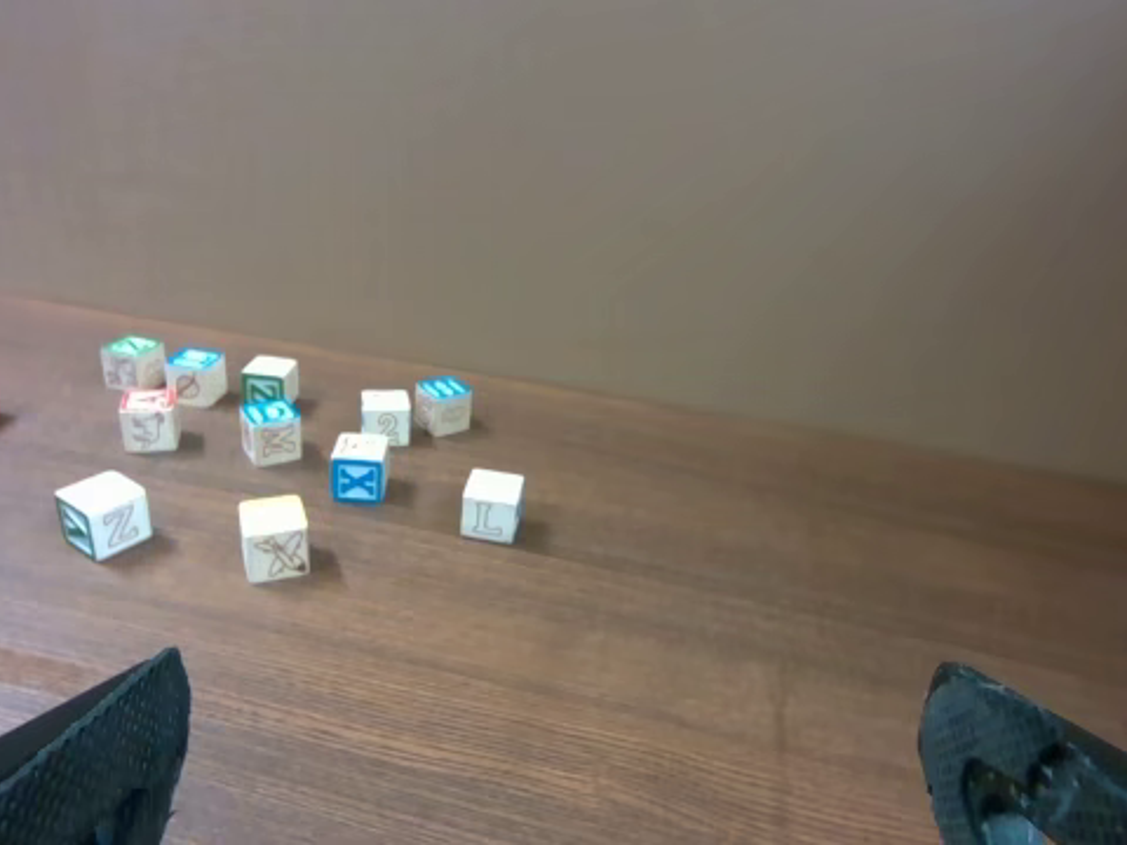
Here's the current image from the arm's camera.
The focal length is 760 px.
> Exchanging the green-edged cube at column 106, row 517 with the blue-faced cube at column 358, row 472, does the green-edged cube at column 106, row 517 travel toward the image's left or right side?
Right.
> Suppose the yellowish cube at column 275, row 538 stays put and the whitish cube at column 496, row 503 is blown away from it. Would the whitish cube at column 496, row 503 drift to the right in the photo?
Yes.
> Would the whitish cube at column 496, row 503 have to move rightward in the image to sit directly above or below the yellowish cube at column 275, row 538?
No.
> If the blue-faced cube at column 358, row 472 were turned to face toward the green-edged cube at column 106, row 517, which way would it face in the image, left or right?
Left.
